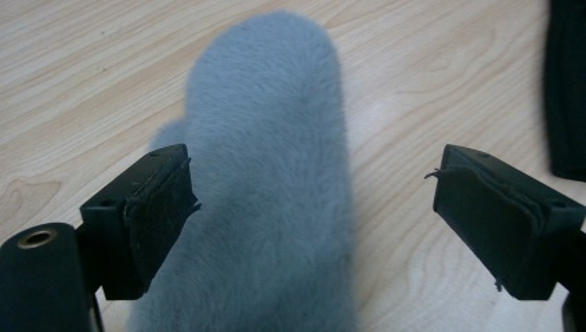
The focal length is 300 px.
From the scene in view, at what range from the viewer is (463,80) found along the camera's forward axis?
170mm

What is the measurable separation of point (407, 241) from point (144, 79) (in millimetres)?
171

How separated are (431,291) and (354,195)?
53mm

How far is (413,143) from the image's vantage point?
0.16 meters

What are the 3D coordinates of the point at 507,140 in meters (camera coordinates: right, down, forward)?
(0.113, -0.013, 0.156)

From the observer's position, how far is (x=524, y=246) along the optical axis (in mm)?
65

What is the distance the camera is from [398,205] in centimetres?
14.5

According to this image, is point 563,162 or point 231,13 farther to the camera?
point 231,13

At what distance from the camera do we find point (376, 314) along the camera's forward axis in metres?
0.13

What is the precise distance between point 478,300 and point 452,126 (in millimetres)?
85

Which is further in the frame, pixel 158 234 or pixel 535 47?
pixel 535 47

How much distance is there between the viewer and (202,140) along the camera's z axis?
153mm

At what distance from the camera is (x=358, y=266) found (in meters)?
0.13

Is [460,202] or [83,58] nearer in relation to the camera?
[460,202]

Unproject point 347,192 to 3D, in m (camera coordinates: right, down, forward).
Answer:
(0.027, 0.013, 0.145)

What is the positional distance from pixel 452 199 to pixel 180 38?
0.593 feet

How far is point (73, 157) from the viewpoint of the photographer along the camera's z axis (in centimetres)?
16.0

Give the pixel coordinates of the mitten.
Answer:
[270,180]
